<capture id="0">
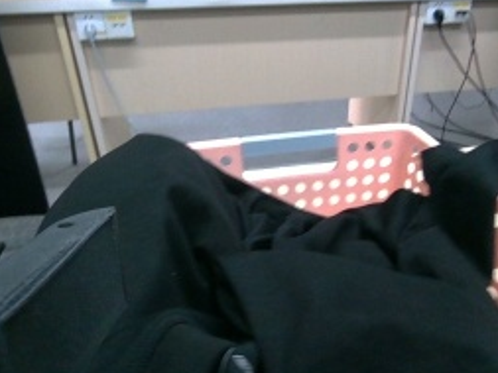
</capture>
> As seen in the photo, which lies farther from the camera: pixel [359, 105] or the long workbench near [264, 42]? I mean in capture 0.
pixel [359, 105]
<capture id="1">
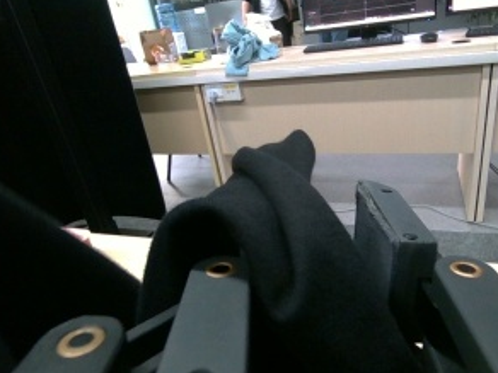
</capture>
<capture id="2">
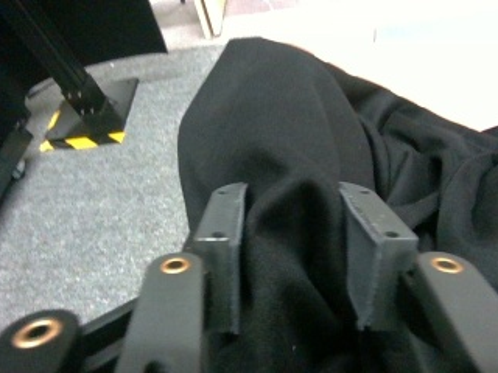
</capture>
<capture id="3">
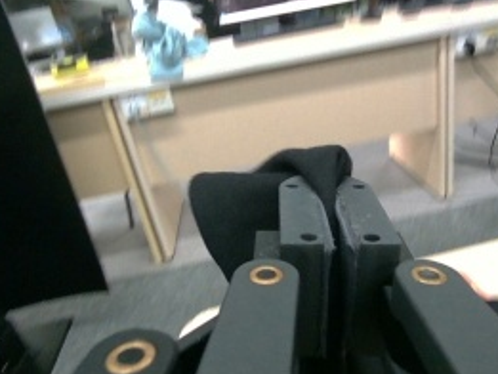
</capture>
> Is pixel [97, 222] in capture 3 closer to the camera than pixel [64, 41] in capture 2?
No.
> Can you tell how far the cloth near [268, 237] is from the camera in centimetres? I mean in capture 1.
7
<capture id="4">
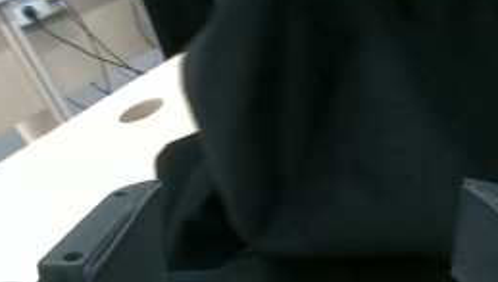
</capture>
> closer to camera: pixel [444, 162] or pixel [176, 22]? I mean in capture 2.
pixel [444, 162]
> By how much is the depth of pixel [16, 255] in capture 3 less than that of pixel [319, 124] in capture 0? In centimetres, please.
103
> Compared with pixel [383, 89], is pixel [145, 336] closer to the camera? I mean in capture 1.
Yes.
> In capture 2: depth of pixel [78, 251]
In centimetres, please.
93
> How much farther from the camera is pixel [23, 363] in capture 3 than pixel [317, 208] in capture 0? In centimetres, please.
94
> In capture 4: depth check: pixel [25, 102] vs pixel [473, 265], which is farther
pixel [25, 102]
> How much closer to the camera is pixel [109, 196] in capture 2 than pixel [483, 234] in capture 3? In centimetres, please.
43
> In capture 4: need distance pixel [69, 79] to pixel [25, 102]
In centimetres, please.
17
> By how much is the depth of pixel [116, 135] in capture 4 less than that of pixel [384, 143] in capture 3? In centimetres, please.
191
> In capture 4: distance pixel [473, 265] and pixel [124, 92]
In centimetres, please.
46
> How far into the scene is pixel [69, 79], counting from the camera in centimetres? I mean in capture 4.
158
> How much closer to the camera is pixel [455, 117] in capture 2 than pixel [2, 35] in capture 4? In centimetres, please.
120
